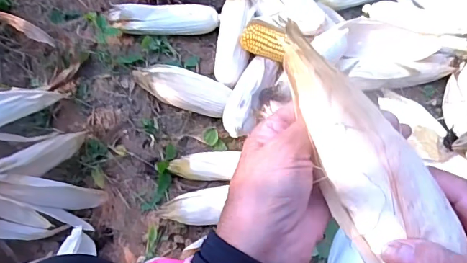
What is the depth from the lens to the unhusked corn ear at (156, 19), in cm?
89.6
